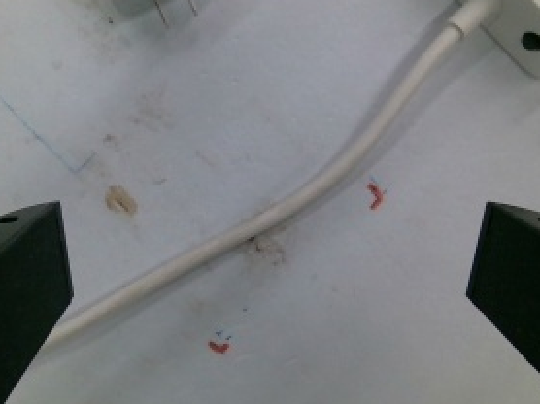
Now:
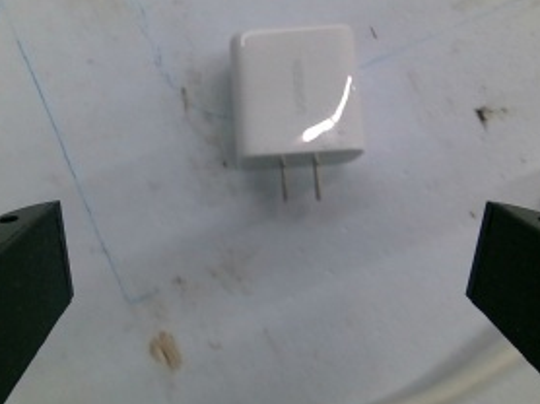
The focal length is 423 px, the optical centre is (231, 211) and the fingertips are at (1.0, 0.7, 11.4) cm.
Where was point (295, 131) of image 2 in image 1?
out of view
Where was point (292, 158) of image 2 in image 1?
out of view
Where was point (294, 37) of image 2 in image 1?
out of view
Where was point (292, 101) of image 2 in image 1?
out of view
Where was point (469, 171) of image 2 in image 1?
out of view
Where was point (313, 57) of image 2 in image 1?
out of view
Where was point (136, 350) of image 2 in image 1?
[96, 209]
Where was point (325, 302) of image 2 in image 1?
[240, 108]
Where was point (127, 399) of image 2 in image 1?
[103, 251]
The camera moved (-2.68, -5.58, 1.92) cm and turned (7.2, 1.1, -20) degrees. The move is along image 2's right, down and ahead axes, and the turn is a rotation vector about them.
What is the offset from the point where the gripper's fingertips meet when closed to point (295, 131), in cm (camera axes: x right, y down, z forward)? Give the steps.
In image 1: out of view, so can't triangulate
Depth ≈ 15.2 cm
Right of the camera = (x − centre x) × depth / focal length = (295 − 231) × 15.2 / 423 = 2.3 cm
Down from the camera = (y − centre y) × depth / focal length = (131 − 211) × 15.2 / 423 = -2.9 cm
Offset = (right, down, depth) − fingertips = (2.3, -2.9, 15.2) − (1.0, 0.7, 11.4) = (1.3, -3.6, 3.8) cm
Would closing now pinch that exact spot? no
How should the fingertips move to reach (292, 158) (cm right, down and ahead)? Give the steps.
In image 1: out of view, so can't triangulate
Depth ≈ 15.6 cm
Right of the camera = (x − centre x) × depth / focal length = (292 − 231) × 15.6 / 423 = 2.2 cm
Down from the camera = (y − centre y) × depth / focal length = (158 − 211) × 15.6 / 423 = -2.0 cm
Offset = (right, down, depth) − fingertips = (2.2, -2.0, 15.6) − (1.0, 0.7, 11.4) = (1.2, -2.7, 4.2) cm
Would closing now pinch that exact spot? no
